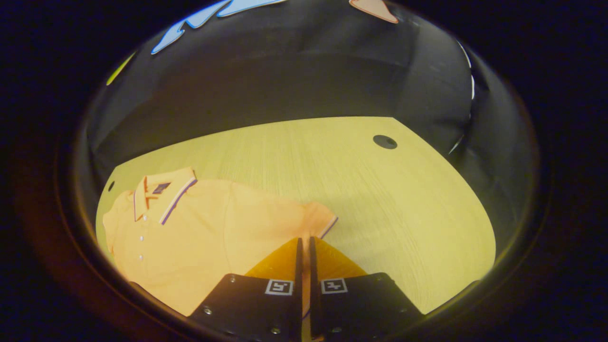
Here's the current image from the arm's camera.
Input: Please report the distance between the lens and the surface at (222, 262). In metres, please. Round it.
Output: That's 0.12 m.
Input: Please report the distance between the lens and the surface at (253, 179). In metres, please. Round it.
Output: That's 0.21 m.
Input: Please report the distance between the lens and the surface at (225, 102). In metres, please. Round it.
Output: That's 0.27 m.
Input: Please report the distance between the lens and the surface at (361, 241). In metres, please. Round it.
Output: That's 0.14 m.
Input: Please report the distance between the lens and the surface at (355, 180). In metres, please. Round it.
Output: That's 0.20 m.
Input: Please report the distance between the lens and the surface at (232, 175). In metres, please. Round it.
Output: That's 0.21 m.
